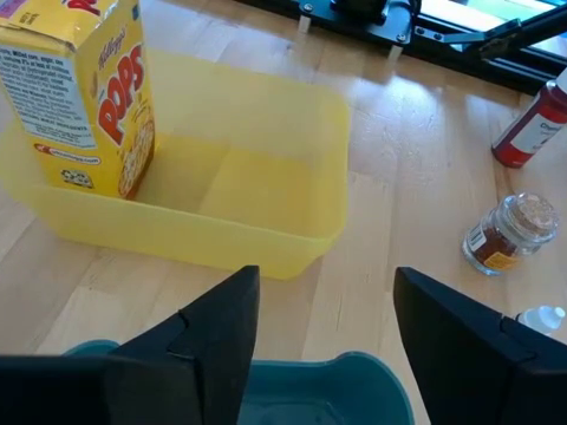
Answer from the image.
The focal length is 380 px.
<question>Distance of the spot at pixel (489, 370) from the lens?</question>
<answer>6.2 centimetres.</answer>
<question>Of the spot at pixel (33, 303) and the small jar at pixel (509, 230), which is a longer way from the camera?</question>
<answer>The small jar at pixel (509, 230).</answer>
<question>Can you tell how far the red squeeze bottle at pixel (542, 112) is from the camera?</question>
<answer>31.3 centimetres.</answer>
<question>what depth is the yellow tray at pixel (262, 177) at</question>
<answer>29.9 centimetres.</answer>
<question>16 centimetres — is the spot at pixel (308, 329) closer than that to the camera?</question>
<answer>No.</answer>
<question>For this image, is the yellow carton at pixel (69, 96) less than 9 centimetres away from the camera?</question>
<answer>No.</answer>
